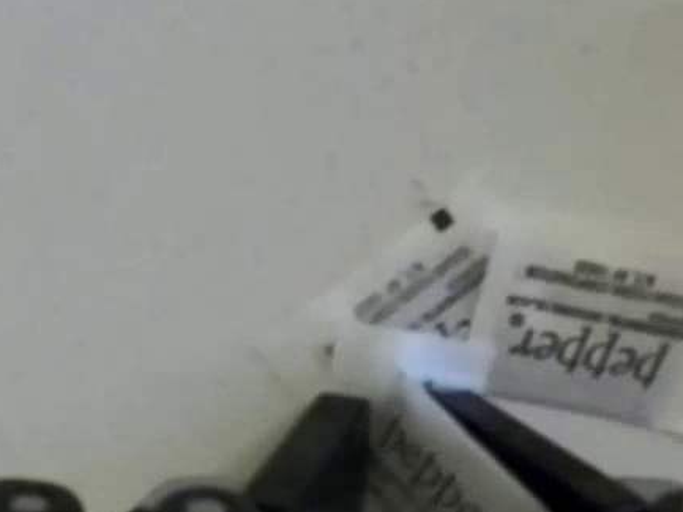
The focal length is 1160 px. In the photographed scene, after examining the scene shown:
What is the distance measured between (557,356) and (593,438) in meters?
0.014

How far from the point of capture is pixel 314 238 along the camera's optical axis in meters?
0.161

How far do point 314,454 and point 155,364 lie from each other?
30mm

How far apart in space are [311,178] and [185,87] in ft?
0.069

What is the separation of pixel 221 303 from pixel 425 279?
2.9 centimetres

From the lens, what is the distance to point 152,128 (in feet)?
0.510

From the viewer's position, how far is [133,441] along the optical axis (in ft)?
0.528

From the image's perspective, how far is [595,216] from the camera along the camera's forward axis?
168 millimetres

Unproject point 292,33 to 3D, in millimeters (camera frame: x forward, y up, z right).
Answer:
(157, 29, -7)

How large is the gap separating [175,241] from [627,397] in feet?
0.225

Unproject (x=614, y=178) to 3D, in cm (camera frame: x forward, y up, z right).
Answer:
(16.8, 1.0, 3.7)

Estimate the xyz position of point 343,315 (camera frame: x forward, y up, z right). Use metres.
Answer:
(0.164, -0.009, 0.000)

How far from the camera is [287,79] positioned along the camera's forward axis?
15.8cm

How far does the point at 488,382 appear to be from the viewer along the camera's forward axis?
0.169 m

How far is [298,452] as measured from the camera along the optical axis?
0.144 metres

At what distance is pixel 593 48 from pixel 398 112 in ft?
0.090

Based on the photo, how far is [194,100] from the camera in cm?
15.6

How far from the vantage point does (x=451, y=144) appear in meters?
0.163
